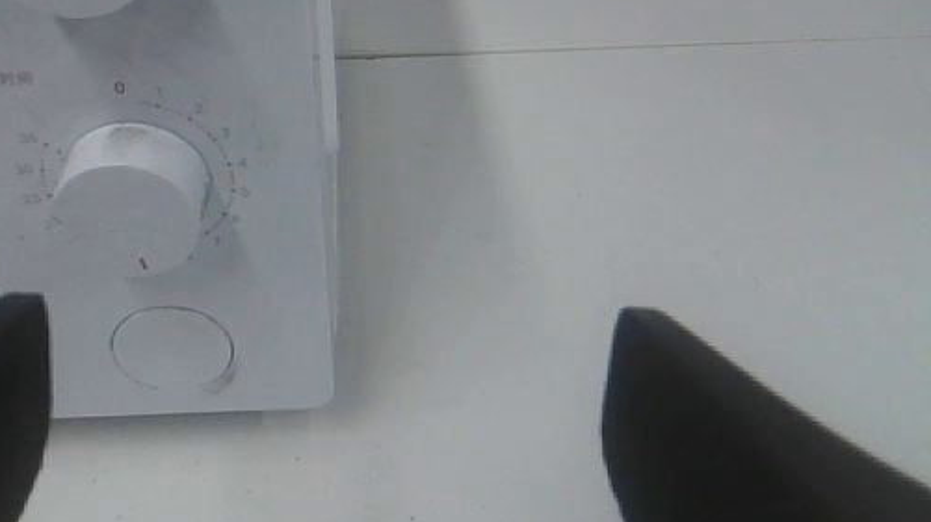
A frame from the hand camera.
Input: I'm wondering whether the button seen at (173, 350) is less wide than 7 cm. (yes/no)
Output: yes
